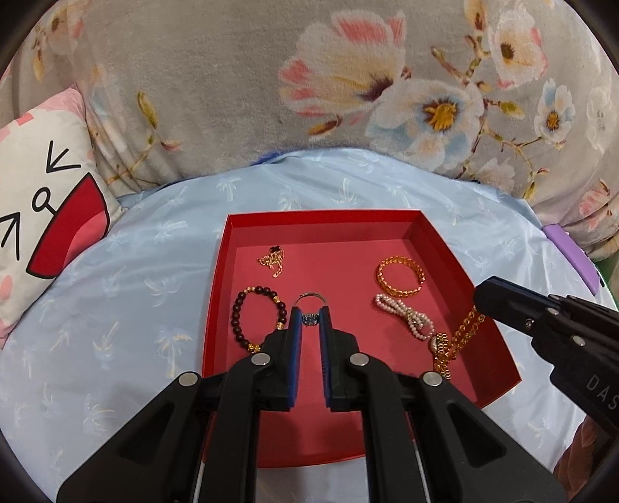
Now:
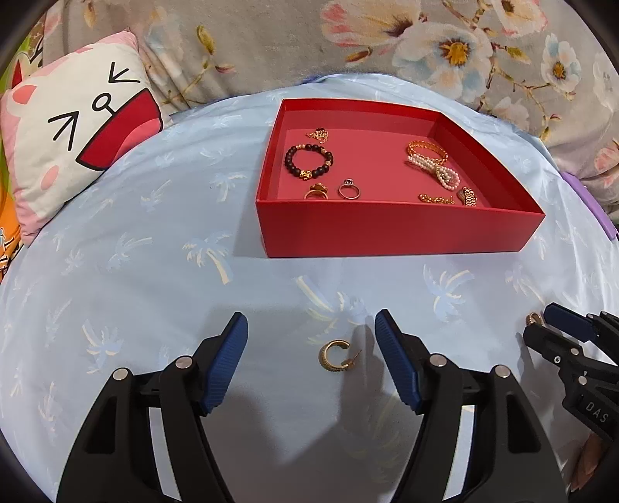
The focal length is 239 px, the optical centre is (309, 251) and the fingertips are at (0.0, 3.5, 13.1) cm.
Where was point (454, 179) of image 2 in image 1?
[427, 327]
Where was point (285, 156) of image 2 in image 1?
[232, 311]
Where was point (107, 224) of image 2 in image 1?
[68, 365]
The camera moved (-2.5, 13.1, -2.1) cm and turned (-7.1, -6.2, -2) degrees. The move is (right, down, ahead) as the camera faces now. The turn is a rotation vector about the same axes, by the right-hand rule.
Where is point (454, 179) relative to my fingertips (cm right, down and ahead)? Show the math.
Match in image 1: (427, 327)
Lens distortion: too large to triangulate
Estimated depth ≈ 21.6 cm
Right of the camera ≈ 15.8 cm
Down from the camera ≈ -7.8 cm
Offset = (right, down, depth) − fingertips = (15.8, -7.8, 21.6) − (0.0, 3.5, 13.1) = (15.8, -11.3, 8.5) cm
Would closing now pinch that exact spot? no
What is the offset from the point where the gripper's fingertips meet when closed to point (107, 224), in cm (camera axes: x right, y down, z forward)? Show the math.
Match in image 1: (68, 365)
Lens distortion: too large to triangulate
Estimated depth ≈ 19.0 cm
Right of the camera ≈ -22.2 cm
Down from the camera ≈ -3.0 cm
Offset = (right, down, depth) − fingertips = (-22.2, -3.0, 19.0) − (0.0, 3.5, 13.1) = (-22.2, -6.5, 5.9) cm
Would closing now pinch that exact spot? no
